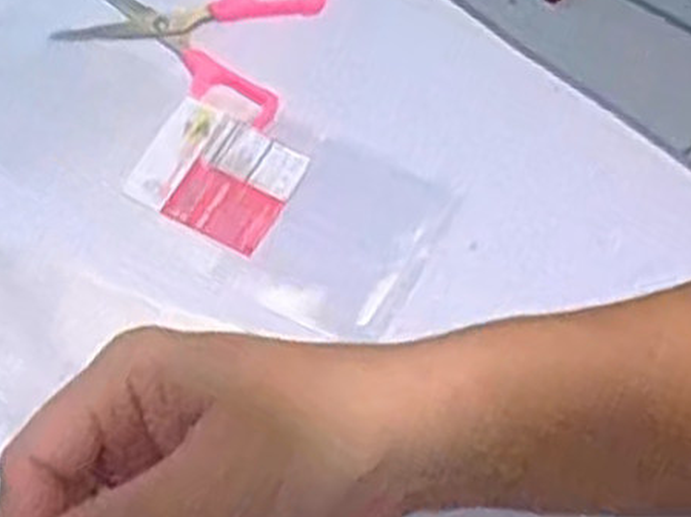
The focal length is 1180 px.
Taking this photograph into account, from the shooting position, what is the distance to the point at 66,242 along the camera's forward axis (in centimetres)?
54.2

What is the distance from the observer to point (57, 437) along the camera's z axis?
32.0cm

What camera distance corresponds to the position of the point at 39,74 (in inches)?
23.27

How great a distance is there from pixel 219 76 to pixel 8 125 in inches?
4.34

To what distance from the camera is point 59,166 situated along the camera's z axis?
0.561 m

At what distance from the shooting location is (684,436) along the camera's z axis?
353 mm

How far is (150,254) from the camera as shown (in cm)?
53.6

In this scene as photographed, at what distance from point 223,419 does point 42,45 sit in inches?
13.64

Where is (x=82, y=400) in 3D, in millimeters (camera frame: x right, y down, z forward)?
(-73, 40, 324)

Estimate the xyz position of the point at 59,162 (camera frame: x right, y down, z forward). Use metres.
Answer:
(-0.139, -0.047, 0.562)

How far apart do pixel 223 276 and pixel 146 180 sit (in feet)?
0.212

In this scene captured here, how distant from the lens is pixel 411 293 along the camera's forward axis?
51.9 centimetres

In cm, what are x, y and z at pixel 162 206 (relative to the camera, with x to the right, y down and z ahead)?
(-8.5, -2.4, 54.5)

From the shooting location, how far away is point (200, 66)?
0.578 metres

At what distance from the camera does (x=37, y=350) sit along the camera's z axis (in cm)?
51.5

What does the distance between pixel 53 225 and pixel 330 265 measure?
0.134 meters

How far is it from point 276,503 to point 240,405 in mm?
28
